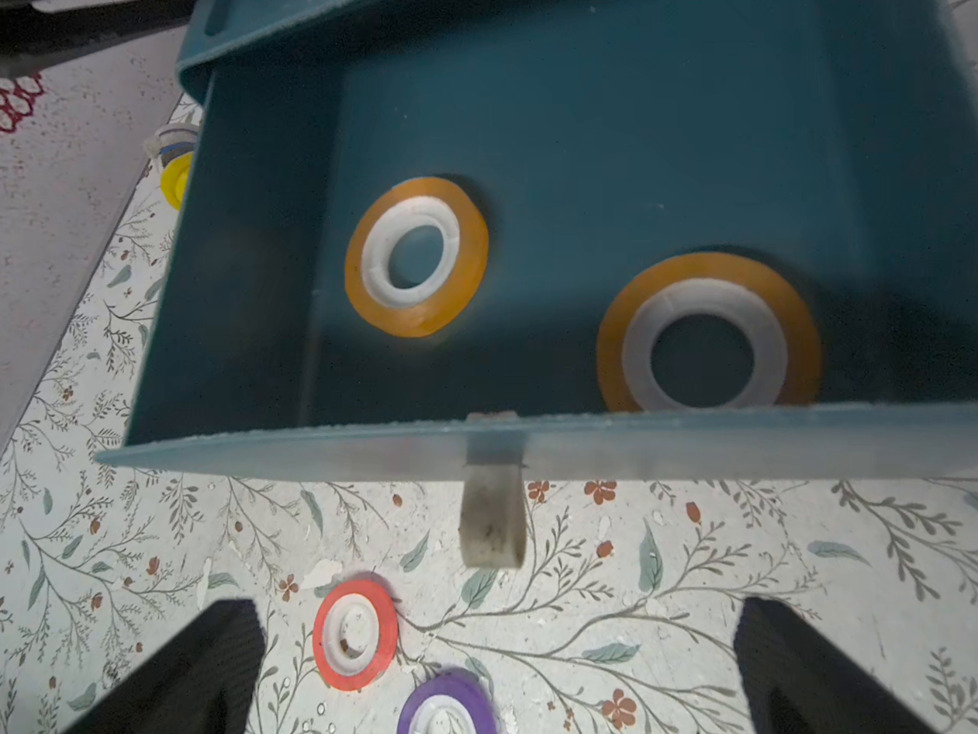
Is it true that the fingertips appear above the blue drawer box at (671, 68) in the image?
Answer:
no
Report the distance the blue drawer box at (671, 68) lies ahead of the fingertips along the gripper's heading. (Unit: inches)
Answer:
5.0
